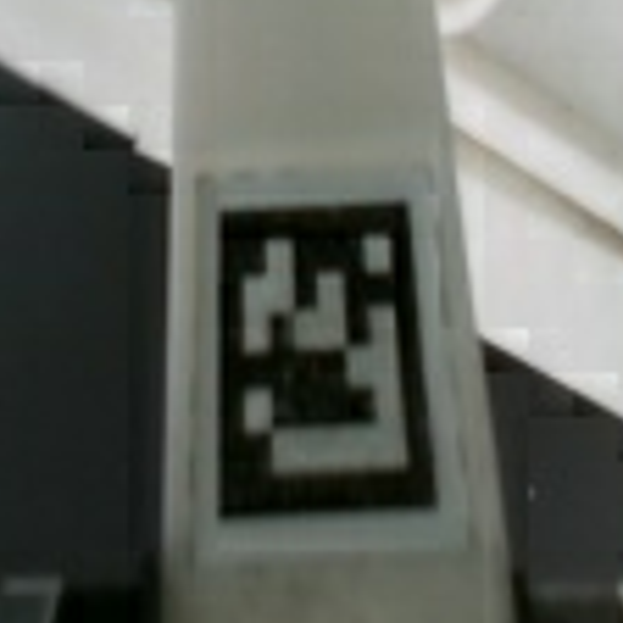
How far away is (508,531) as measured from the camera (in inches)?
9.95

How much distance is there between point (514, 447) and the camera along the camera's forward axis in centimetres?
24.7

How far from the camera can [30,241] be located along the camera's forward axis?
0.241 m

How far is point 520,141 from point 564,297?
0.93 inches

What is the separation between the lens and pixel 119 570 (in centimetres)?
26.3

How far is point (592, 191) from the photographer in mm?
200

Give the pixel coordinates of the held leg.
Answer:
(319, 297)

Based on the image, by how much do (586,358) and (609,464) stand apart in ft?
0.149

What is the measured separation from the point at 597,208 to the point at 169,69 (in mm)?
98

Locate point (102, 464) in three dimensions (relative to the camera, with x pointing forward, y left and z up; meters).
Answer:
(0.256, 0.061, -0.025)

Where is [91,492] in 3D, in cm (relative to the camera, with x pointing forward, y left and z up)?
(25.8, 6.4, -3.0)

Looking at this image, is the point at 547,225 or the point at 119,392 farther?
the point at 119,392

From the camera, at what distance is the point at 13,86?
0.231 metres

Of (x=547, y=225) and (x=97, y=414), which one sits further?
(x=97, y=414)

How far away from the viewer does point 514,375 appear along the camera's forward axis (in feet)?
0.796

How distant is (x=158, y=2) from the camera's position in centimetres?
19.6

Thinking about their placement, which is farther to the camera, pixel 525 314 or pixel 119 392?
pixel 119 392
